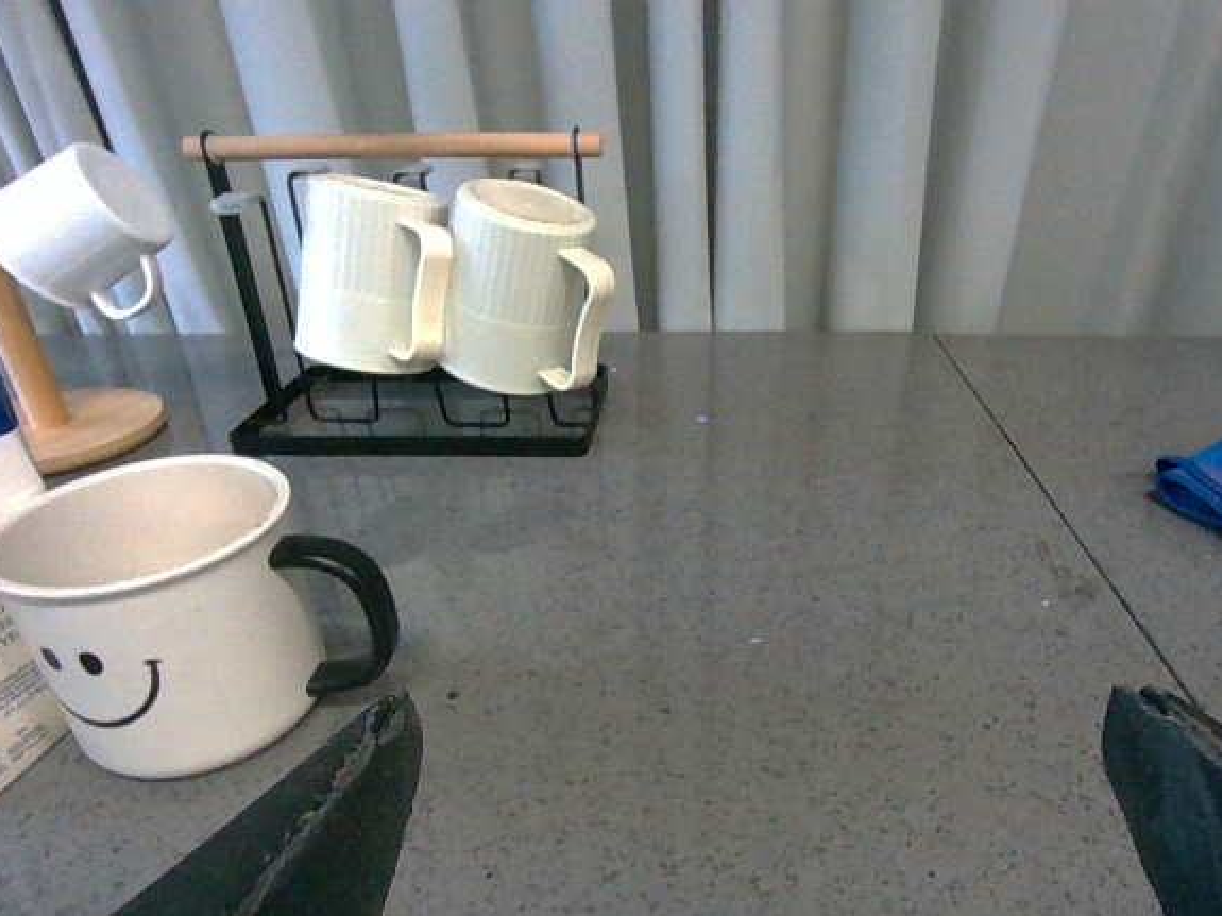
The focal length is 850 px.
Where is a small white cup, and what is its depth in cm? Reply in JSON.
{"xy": [377, 243], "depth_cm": 45.1}
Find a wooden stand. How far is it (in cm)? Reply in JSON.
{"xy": [75, 430], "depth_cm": 54.8}
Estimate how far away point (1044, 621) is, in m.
0.373
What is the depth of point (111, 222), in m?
0.475
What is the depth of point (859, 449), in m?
0.528
